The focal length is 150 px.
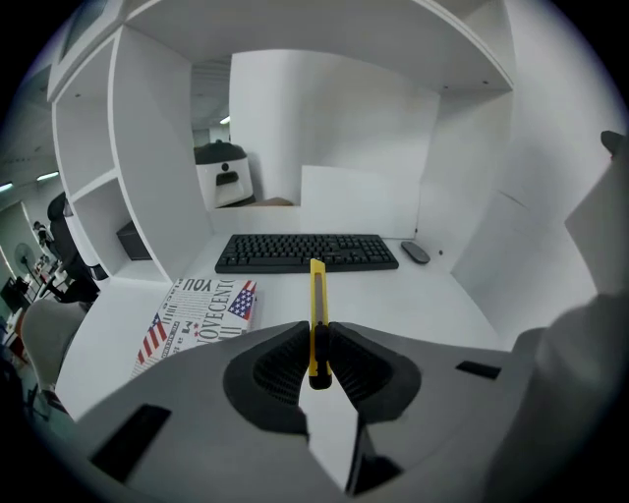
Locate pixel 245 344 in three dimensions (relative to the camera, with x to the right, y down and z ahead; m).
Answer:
(-0.036, 0.049, 0.064)

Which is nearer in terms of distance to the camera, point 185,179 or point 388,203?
point 185,179

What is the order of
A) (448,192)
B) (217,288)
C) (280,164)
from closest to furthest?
(217,288) → (448,192) → (280,164)

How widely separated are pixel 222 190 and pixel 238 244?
2.490 feet

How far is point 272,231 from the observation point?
17.02 inches

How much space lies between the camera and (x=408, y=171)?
45.7 cm

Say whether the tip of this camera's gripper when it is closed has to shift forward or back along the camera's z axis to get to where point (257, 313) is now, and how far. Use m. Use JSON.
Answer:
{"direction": "forward", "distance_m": 0.124}

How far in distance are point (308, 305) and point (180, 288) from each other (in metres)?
0.24

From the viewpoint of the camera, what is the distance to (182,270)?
0.907 feet

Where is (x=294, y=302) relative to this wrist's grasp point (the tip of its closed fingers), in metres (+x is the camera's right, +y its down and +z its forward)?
(-0.047, 0.044, 0.150)

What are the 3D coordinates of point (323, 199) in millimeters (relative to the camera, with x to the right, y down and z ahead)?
(22, -137, 402)

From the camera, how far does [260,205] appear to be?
0.91 metres

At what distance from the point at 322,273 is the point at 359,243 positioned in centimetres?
30.0

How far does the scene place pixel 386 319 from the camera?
235mm

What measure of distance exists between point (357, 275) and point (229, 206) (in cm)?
99.7

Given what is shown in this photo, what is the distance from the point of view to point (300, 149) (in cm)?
76.0

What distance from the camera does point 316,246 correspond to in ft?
1.20

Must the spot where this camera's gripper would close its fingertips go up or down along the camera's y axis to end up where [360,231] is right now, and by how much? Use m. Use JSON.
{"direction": "up", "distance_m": 0.107}

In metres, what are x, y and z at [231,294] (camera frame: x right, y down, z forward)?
(-0.139, 0.075, 0.220)

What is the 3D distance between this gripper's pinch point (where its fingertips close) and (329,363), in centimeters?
3.6

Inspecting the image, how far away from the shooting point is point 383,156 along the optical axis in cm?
50.2

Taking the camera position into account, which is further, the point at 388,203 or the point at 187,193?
the point at 388,203

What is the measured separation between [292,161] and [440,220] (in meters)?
0.84

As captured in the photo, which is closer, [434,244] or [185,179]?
[185,179]

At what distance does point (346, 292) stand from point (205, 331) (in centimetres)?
24.9

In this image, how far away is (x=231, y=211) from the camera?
0.40m

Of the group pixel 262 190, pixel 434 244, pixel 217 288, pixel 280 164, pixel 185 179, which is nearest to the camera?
pixel 217 288
